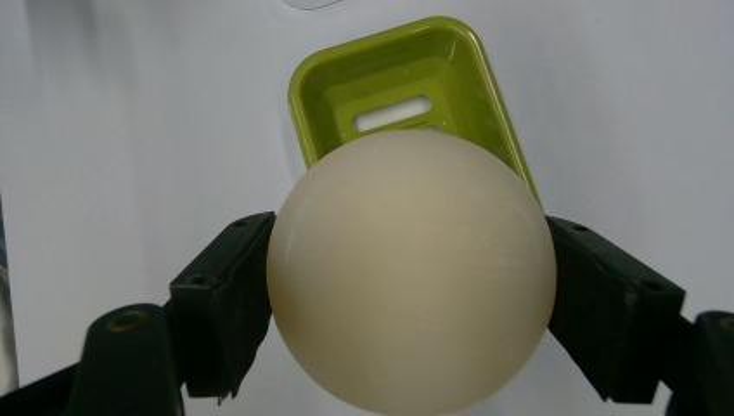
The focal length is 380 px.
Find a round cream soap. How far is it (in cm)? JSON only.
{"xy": [411, 259], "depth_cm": 7.5}
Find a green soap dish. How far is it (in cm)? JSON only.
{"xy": [405, 78], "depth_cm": 19.6}
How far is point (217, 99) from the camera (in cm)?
21.7
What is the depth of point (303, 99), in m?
0.18
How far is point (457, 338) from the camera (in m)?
0.08
